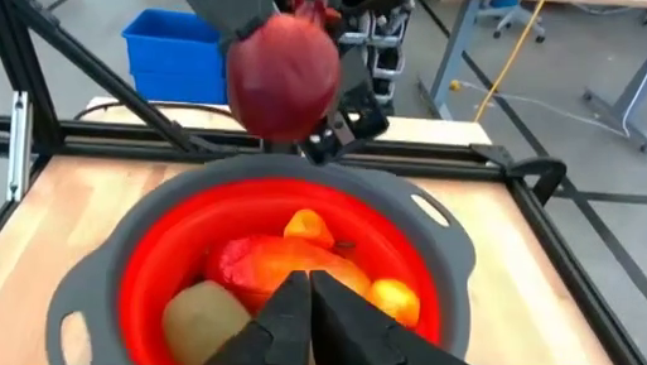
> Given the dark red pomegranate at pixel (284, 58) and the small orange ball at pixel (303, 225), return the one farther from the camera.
The small orange ball
